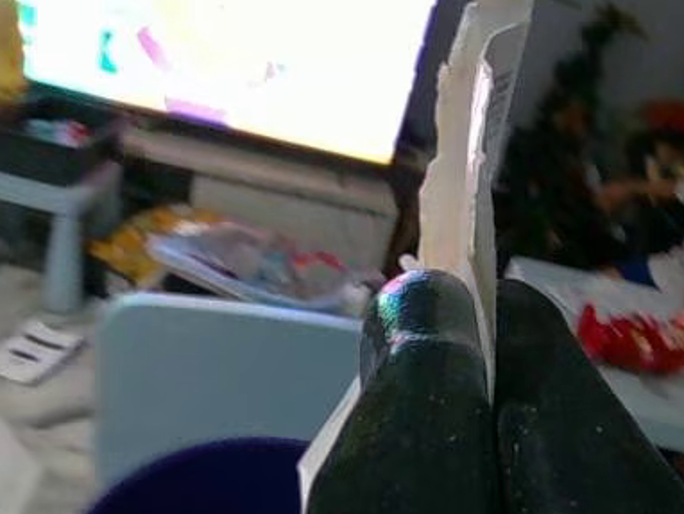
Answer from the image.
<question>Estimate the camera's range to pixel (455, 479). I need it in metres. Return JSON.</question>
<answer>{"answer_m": 0.060}</answer>
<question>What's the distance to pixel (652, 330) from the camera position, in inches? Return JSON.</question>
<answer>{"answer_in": 41.9}</answer>
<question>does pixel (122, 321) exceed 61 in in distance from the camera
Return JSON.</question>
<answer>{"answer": false}</answer>
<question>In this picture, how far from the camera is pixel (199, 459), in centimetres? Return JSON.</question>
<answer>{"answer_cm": 55.1}</answer>
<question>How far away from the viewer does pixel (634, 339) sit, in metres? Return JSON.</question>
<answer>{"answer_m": 1.050}</answer>
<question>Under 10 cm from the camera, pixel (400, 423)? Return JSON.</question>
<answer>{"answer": true}</answer>
